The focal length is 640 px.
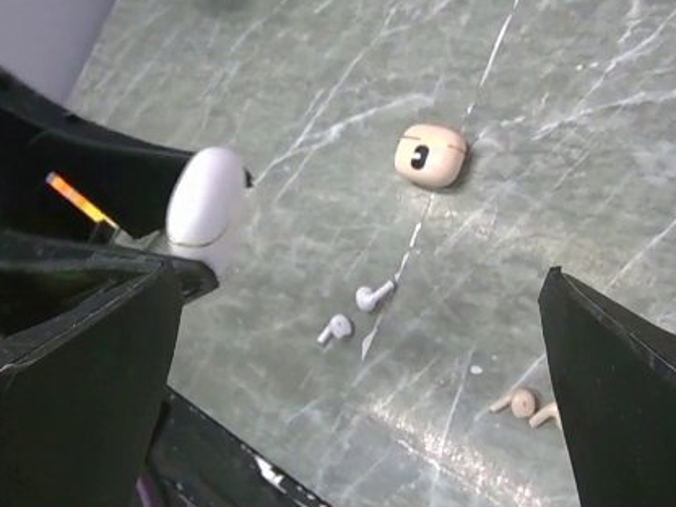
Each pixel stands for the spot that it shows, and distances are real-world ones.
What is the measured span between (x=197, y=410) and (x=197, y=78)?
32.8 cm

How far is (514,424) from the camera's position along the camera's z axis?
1.367 ft

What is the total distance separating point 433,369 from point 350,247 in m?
0.119

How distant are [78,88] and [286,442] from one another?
1.660 feet

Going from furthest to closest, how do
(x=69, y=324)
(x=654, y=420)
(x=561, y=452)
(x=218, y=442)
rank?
(x=218, y=442) > (x=561, y=452) > (x=69, y=324) > (x=654, y=420)

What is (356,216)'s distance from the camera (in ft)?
1.694

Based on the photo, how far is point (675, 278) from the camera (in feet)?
1.254

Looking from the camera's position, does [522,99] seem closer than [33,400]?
No

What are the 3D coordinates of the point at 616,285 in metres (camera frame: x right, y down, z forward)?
(0.178, 0.020, 0.400)

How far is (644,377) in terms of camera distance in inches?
3.52

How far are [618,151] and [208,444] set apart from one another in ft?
1.282

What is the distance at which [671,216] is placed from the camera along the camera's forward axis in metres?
0.390

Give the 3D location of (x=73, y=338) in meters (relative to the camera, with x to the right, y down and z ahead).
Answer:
(-0.041, 0.013, 0.104)

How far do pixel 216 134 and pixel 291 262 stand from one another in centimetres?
16.8

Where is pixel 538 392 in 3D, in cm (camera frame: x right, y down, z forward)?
(13.0, 9.0, 41.2)

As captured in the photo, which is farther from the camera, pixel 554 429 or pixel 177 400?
pixel 177 400

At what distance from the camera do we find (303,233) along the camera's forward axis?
1.777 feet

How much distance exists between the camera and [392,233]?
495 millimetres

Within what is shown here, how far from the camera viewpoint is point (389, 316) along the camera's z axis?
0.482 meters

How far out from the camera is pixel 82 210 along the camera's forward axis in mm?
310

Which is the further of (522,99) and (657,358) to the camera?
(522,99)

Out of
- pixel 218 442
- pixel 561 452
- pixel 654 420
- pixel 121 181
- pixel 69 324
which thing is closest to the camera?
pixel 654 420

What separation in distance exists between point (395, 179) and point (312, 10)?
0.673 feet
